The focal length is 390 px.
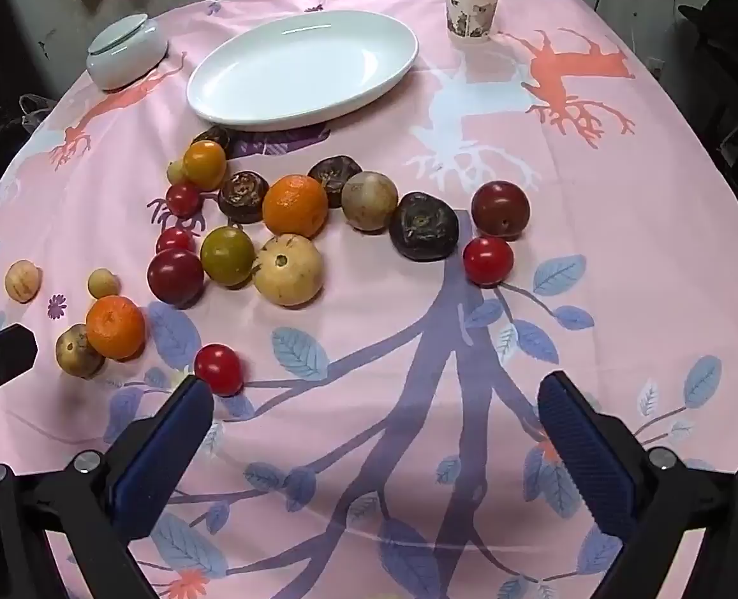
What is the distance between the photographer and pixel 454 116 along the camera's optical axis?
1.080 feet

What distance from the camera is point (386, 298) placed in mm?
255

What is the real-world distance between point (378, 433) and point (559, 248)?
0.175m

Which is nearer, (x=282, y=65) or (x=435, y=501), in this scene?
(x=435, y=501)

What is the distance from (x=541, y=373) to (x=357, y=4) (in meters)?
0.557

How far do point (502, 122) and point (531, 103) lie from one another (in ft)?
0.149

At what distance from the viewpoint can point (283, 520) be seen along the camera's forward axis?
193mm

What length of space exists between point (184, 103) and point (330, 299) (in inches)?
13.15

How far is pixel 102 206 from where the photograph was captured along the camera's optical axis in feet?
1.078

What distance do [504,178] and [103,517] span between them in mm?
313

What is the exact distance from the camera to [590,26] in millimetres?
386

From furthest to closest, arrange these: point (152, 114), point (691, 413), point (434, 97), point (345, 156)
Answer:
point (152, 114) > point (434, 97) > point (345, 156) > point (691, 413)

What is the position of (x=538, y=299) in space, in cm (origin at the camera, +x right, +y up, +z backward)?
(11.1, -0.1, -24.2)

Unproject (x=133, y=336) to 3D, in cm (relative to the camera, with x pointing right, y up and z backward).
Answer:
(-16.4, -2.9, -23.9)

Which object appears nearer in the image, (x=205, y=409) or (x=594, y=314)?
(x=205, y=409)

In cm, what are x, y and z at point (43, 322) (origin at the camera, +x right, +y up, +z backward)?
(-30.0, -2.9, -27.0)

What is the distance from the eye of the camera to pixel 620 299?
0.751 feet

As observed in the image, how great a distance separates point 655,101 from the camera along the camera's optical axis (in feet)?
1.008

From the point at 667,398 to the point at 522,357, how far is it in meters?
0.106

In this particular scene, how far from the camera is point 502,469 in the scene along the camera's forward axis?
196 millimetres

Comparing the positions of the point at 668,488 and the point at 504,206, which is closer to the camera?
the point at 668,488

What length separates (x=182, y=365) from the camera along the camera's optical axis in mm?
246

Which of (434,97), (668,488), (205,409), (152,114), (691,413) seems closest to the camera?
(668,488)
